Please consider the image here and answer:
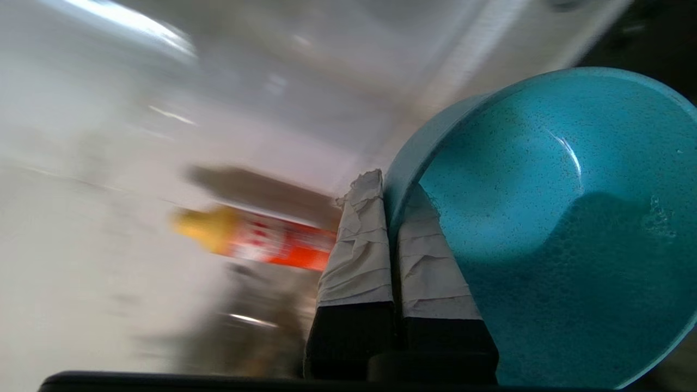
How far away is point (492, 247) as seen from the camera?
19.4 centimetres

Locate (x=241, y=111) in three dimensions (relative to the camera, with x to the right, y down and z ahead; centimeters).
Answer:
(-12.2, -10.0, 40.1)

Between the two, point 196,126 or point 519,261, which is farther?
point 196,126

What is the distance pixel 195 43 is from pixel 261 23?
0.067m

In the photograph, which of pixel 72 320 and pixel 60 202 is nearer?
pixel 60 202

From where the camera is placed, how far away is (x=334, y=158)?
46.9cm

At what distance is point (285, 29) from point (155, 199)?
271mm

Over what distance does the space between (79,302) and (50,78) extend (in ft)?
1.194

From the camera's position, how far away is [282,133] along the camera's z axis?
431 millimetres

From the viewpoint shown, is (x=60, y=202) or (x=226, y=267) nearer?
(x=60, y=202)

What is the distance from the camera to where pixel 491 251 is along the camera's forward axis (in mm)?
195

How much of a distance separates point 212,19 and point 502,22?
0.968ft

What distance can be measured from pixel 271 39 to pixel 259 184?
0.624 feet

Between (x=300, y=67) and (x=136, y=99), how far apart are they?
0.573 ft

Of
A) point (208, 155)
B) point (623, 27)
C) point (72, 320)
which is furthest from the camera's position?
point (72, 320)

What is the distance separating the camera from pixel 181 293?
0.579 m

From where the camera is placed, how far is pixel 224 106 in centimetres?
39.3

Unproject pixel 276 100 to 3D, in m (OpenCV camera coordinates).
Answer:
(-0.082, -0.113, 0.402)

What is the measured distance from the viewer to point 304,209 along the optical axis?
0.516m

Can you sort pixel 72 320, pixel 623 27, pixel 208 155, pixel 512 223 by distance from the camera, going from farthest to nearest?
1. pixel 72 320
2. pixel 208 155
3. pixel 623 27
4. pixel 512 223

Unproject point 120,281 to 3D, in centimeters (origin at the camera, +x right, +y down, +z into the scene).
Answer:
(-34.5, 12.3, 52.8)

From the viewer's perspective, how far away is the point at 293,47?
0.365 metres

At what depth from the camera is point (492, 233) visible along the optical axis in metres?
0.192
